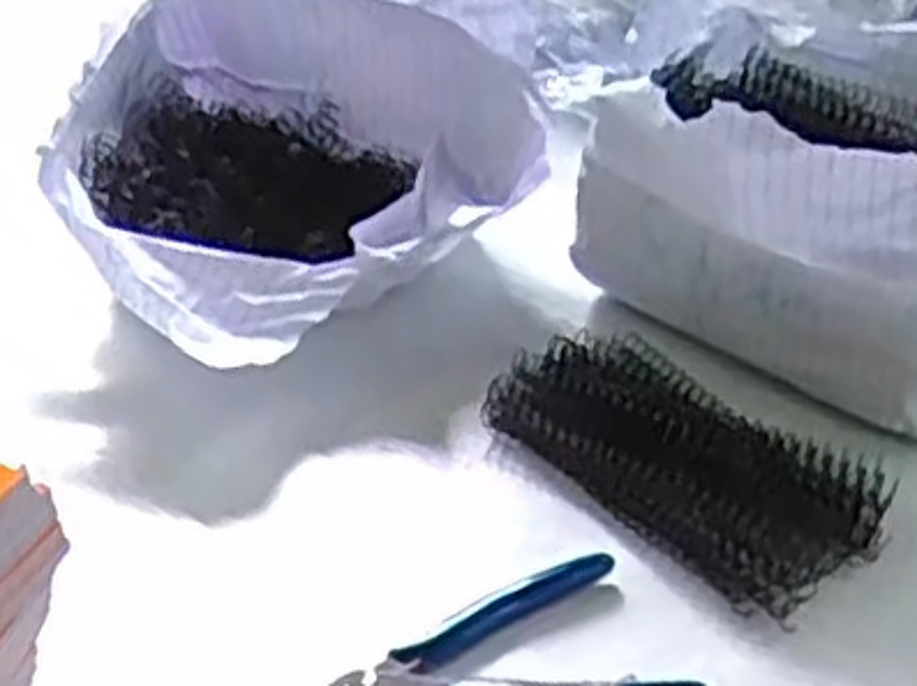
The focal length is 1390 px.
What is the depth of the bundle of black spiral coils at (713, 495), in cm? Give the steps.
Opposite edges: (503, 371), (868, 561)
Real size: about 16.4 cm
Apparent size = sqrt((868 - 503)^2 + (561 - 371)^2) = 411 px
Depth = focal length * real size / apparent size = 1390 * 16.4 / 411 = 55.5 cm
